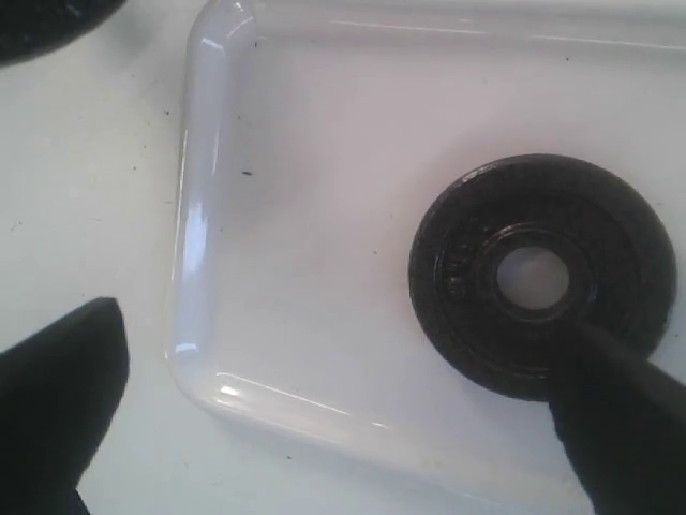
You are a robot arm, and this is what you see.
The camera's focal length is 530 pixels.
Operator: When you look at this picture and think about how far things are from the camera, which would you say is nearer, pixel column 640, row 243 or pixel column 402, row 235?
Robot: pixel column 640, row 243
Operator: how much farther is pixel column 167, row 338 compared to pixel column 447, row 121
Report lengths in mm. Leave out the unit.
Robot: 58
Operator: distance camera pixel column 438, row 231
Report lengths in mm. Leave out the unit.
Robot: 211
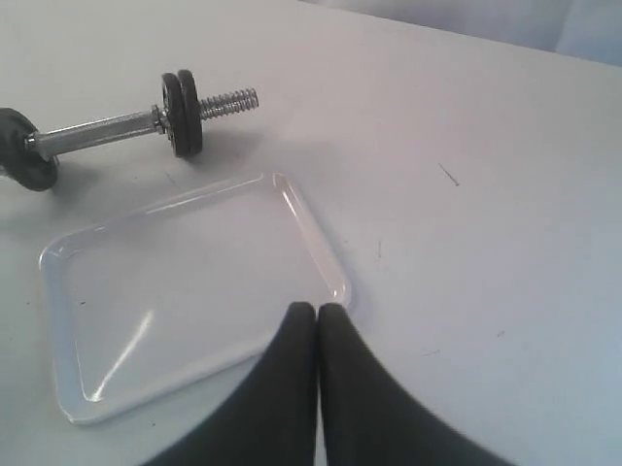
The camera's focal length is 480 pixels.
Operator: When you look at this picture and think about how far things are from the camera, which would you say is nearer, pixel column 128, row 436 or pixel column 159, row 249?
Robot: pixel column 128, row 436
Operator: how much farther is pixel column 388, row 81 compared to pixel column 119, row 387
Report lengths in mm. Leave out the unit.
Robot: 239
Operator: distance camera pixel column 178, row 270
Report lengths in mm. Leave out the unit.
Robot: 473
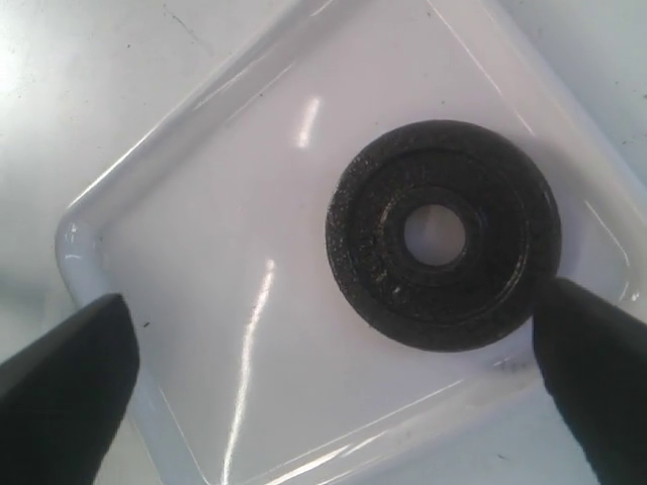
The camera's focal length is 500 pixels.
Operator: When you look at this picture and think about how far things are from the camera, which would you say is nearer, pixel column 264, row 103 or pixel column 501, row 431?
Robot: pixel column 501, row 431
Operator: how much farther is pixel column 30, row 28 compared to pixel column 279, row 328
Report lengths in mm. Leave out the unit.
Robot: 86
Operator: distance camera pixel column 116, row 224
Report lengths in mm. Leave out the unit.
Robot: 291
